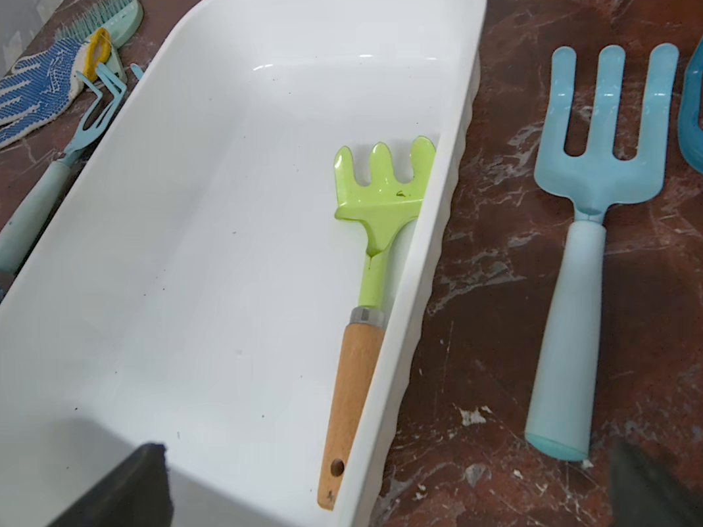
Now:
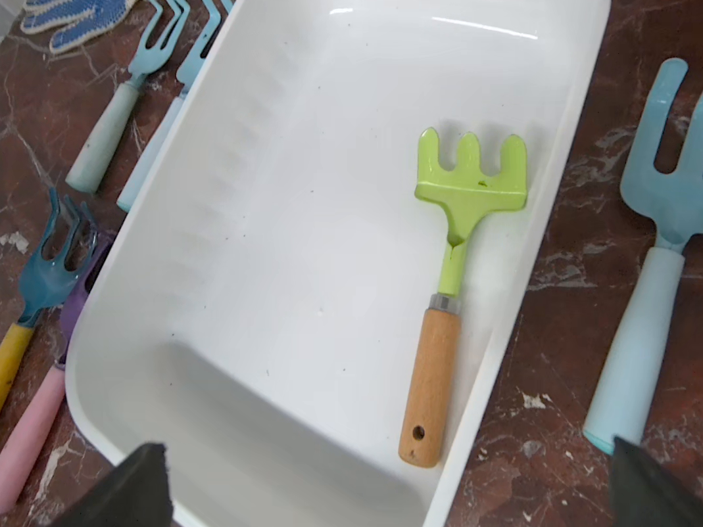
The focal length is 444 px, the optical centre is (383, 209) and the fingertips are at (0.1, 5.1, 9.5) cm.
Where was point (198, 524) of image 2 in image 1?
out of view
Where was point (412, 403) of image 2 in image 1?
[331, 434]
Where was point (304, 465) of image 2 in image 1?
out of view
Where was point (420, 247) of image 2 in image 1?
[340, 266]
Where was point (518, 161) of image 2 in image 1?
[428, 162]
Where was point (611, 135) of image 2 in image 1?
[522, 133]
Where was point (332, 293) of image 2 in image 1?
[250, 331]
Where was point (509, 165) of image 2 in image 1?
[420, 169]
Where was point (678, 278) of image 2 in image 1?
[602, 249]
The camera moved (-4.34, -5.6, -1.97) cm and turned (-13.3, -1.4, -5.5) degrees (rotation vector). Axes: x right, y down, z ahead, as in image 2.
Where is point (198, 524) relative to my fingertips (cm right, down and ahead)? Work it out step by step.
Match in image 1: out of view, so can't triangulate
Estimated depth ≈ 21.7 cm
Right of the camera ≈ -9.0 cm
Down from the camera ≈ 14.4 cm
From the fingertips = (right, down, depth) - fingertips = (-9.0, 14.4, 21.7) - (0.1, 5.1, 9.5) = (-9.1, 9.3, 12.2) cm
Between the fingers? no
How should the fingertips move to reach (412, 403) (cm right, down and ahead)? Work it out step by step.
Match in image 1: (331, 434)
Lens distortion: small
With the camera's turn undone = (331, 434) rotated by (13.3, 1.4, 5.5) degrees = (331, 311)
Shift in y = 311 - 403 = -92 px
Pixels from centre = 311 - 209 = 102 px
Depth = (focal length · move down - pixels from centre · move ahead) / shift = (444 · (-5.6) - 102 · (-1.97)) / (-92) = (-2486.4 - (-200.94)) / (-92) = -2285.46 / (-92) = 24.8 cm
Right of the camera ≈ 1.6 cm
Down from the camera ≈ 10.2 cm
From the fingertips = (right, down, depth) - fingertips = (1.6, 10.2, 24.8) - (0.1, 5.1, 9.5) = (1.5, 5.1, 15.3) cm
Between the fingers? no
